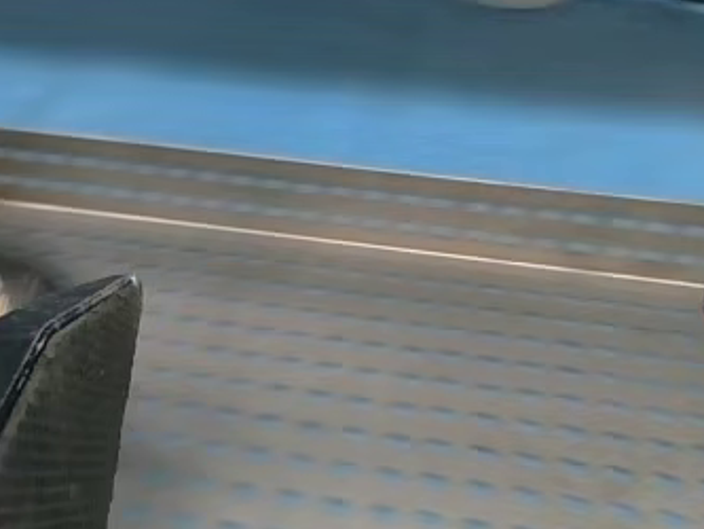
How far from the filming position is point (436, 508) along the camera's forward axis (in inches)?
10.11

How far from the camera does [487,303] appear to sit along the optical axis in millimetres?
333

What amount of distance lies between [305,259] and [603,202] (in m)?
0.124

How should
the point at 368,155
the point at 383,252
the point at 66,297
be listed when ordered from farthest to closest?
the point at 368,155 → the point at 383,252 → the point at 66,297

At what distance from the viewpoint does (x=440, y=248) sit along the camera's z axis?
35.7 centimetres

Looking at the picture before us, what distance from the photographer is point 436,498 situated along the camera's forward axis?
0.852ft

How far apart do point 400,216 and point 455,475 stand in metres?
0.125

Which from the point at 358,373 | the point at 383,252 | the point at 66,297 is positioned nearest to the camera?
the point at 66,297

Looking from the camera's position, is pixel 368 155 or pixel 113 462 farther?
pixel 368 155

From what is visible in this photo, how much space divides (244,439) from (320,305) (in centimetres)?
7.1

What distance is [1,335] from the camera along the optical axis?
0.255 ft

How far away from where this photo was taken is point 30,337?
7.7 cm

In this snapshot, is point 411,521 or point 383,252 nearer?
point 411,521

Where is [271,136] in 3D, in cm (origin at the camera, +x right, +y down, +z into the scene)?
(-4.2, -6.7, 43.3)

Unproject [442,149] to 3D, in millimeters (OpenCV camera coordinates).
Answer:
(46, -59, 423)

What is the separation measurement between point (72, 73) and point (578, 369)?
1.126 ft

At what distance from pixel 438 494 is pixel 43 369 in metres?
0.205

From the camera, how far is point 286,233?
36.6cm

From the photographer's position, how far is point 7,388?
0.070m

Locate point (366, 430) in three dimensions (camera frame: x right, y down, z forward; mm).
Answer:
(5, 55, 281)

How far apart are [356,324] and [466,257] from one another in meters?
0.064

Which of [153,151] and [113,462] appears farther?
[153,151]

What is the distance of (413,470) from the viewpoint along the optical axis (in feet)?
0.878
